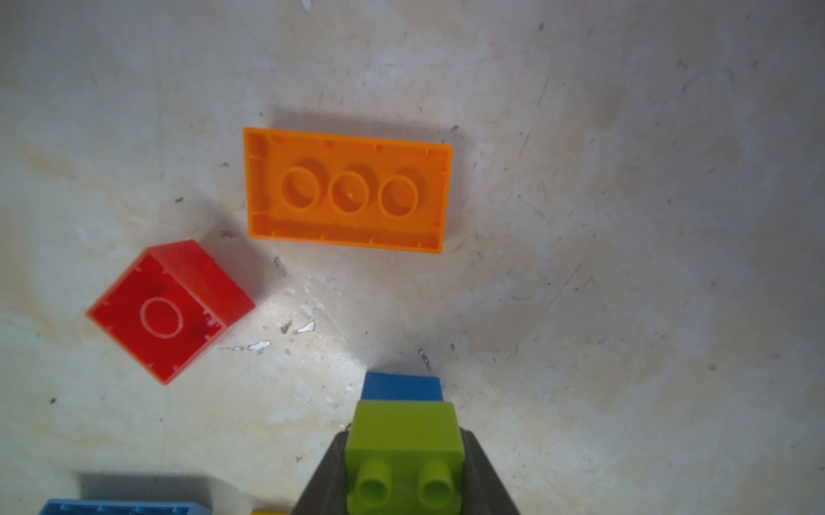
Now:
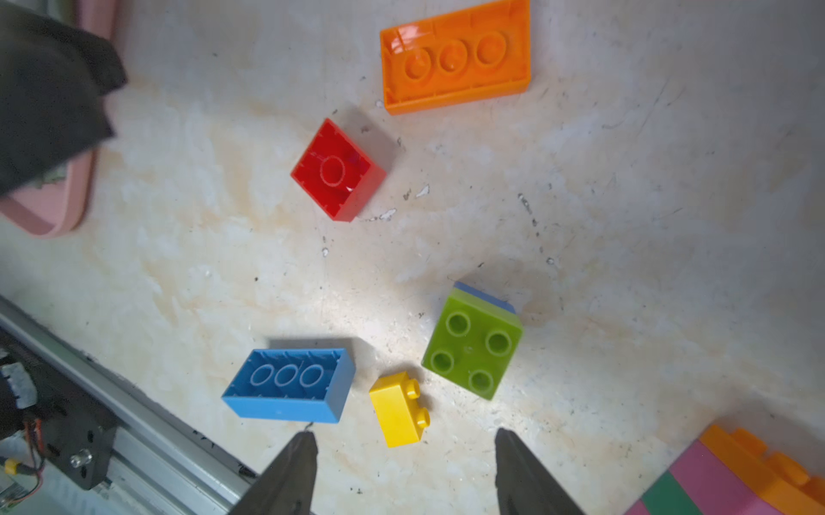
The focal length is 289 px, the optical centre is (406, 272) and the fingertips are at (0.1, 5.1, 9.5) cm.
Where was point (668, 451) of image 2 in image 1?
out of view
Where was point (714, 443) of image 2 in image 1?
out of view
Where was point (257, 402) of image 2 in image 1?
out of view
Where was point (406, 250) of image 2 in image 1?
[283, 389]
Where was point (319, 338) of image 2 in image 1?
[160, 476]
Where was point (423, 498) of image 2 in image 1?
out of view
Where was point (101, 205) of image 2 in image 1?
out of view
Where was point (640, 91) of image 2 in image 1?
[553, 270]
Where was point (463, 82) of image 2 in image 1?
[363, 223]
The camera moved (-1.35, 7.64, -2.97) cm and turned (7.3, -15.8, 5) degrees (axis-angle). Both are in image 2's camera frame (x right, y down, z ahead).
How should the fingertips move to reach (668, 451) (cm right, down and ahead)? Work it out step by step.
Same point in image 1: out of view, so can't triangulate
Depth by eye ≈ 13.5 cm
Right of the camera ≈ 12.3 cm
Down from the camera ≈ 7.8 cm
From the fingertips = (right, down, depth) - fingertips = (12.3, 7.8, 13.5) - (0.1, 5.1, 9.5) = (12.2, 2.7, 4.0) cm
Would the fingertips close on that exact spot? no
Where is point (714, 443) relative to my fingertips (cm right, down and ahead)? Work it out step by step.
Same point in image 1: out of view, so can't triangulate
Depth by eye ≈ 12.5 cm
Right of the camera ≈ 13.4 cm
Down from the camera ≈ 6.9 cm
From the fingertips = (right, down, depth) - fingertips = (13.4, 6.9, 12.5) - (0.1, 5.1, 9.5) = (13.3, 1.8, 3.0) cm
Would the fingertips close on that exact spot? no
